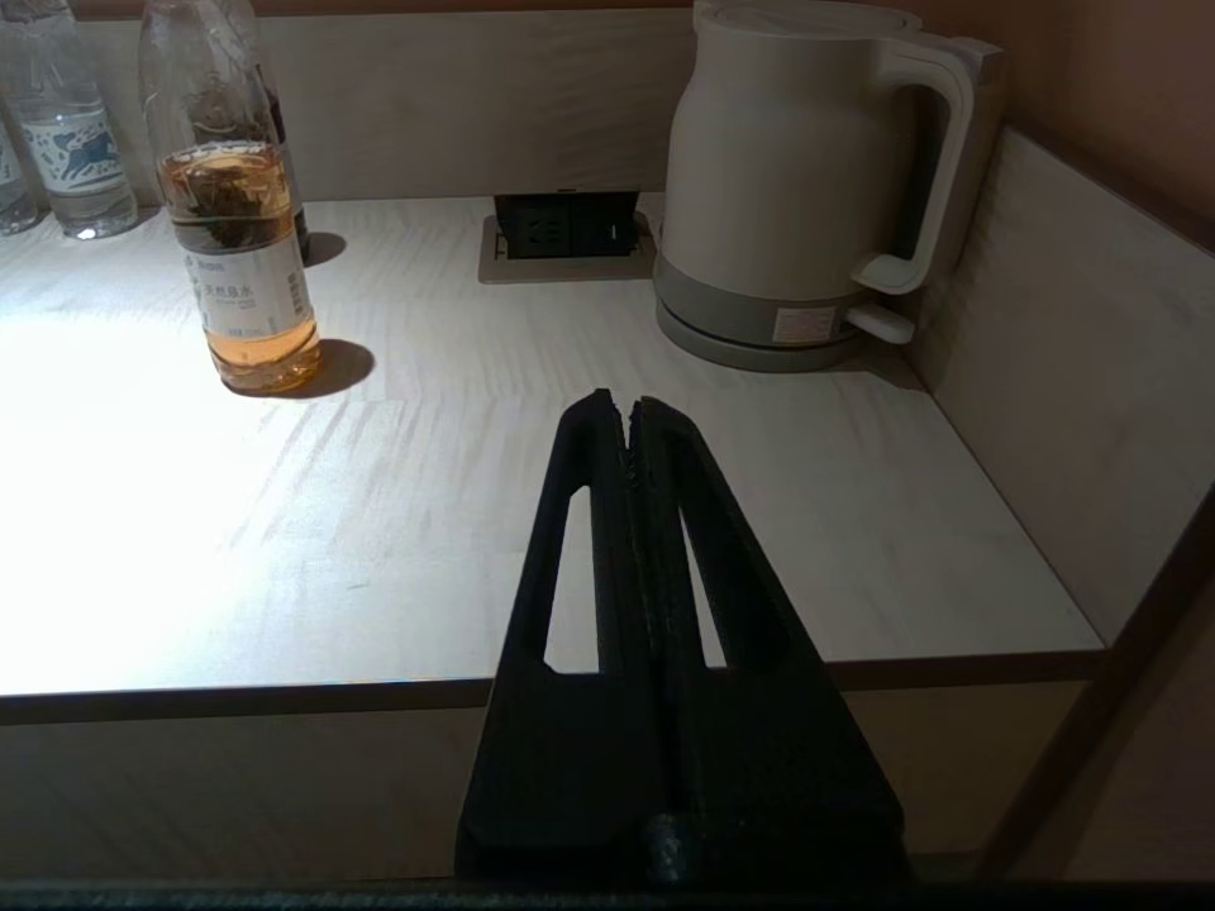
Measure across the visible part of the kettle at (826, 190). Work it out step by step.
Physical size ≈ 16.9 cm
Endpoints: (668, 160), (969, 217)
Size in the image = √((969 − 668)² + (217 − 160)²) = 306 px
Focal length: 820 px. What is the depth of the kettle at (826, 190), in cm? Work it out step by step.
Depth = focal length × physical size / size in the image = 820 × 16.9 / 306 = 45.3 cm
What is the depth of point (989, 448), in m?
0.418
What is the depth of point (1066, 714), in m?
0.349
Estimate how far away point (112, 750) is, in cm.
33.3
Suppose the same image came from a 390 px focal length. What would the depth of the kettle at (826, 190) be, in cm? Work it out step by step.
Depth = focal length × physical size / size in the image = 390 × 16.9 / 306 = 21.5 cm
